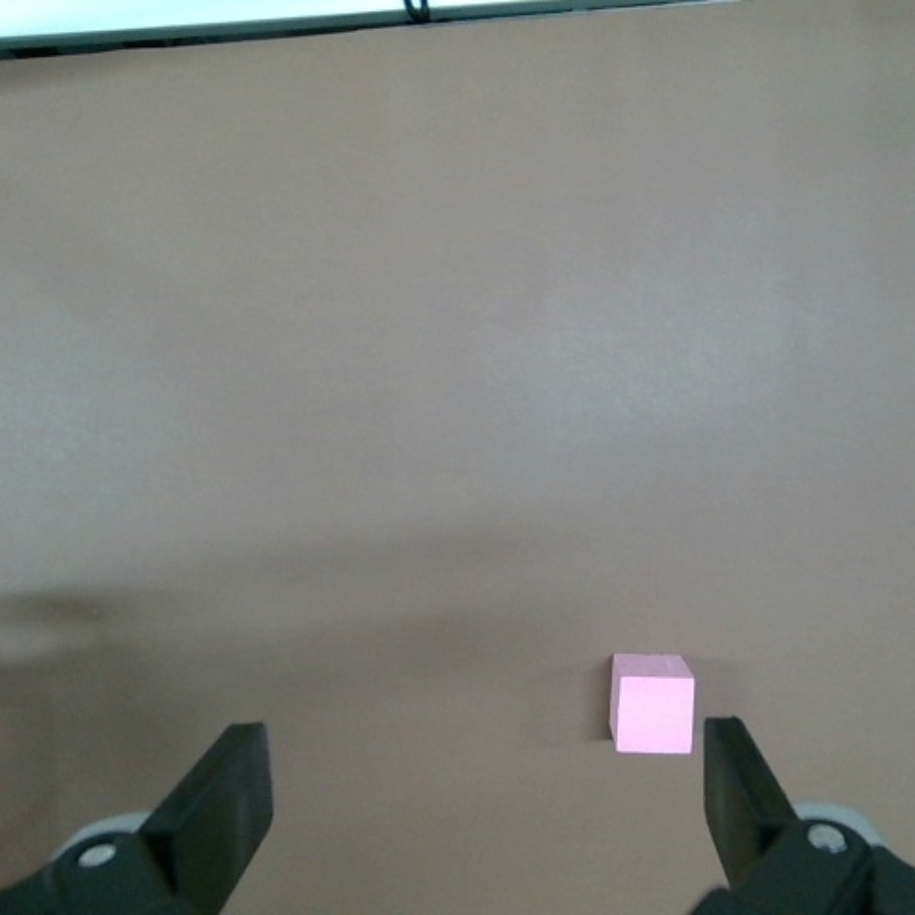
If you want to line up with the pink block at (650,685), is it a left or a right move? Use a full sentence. In this image, the pink block at (650,685) sits on the gripper's right.
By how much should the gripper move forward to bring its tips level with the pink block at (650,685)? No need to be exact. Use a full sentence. Counting only the direction the gripper points, the pink block at (650,685) is ahead of the jaw tips by 402 millimeters.
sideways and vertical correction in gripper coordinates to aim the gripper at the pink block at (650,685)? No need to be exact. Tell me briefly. The gripper should go 104 millimeters right and 166 millimeters down.
